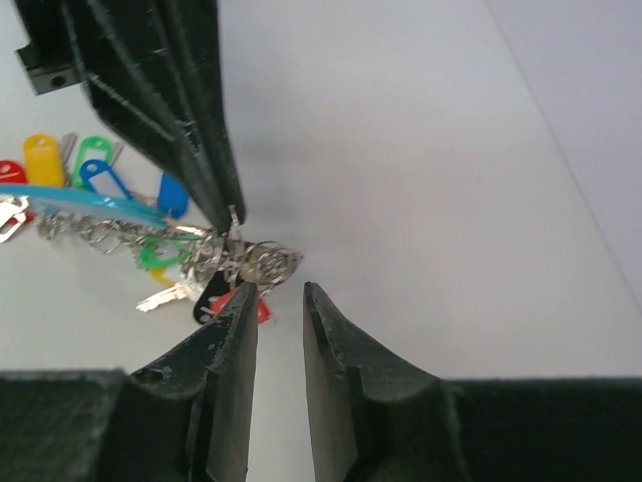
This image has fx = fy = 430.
how far left or right do the fingers have to go to be in line with the blue segment at (173, 198)
=> From here, 8.2 centimetres to the left.
Is the yellow tag at (42, 163) positioned to the left or right of the gripper in this frame?
=> Left for the yellow tag at (42, 163).
How much farther forward along the approach axis is the key at (1, 215) than the fingertips?
=> Roughly 10.7 centimetres.
